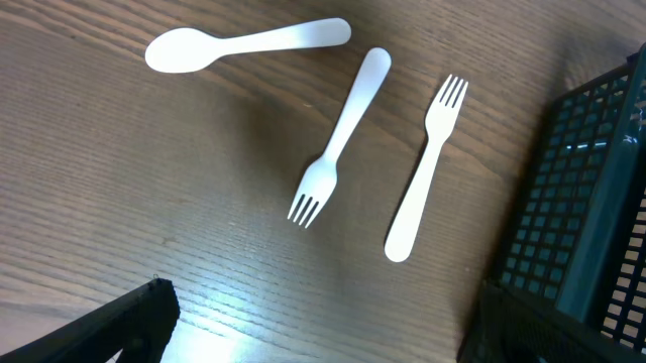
measured depth of the white spoon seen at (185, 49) - 9.8 inches.
vertical aim offset for the white plastic fork seen at (447, 102), gripper frame - Up: 0.4 inches.
the white plastic fork seen at (447, 102) left or right of hand - Right.
distance, fingertips to the dark basket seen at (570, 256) - 7.7 inches.
gripper-frame in-plane TCP move to the white spoon - Left: 4.2 inches, then up: 2.1 inches.
fingertip approach distance the white plastic fork seen at (447, 102) - 8.5 inches.
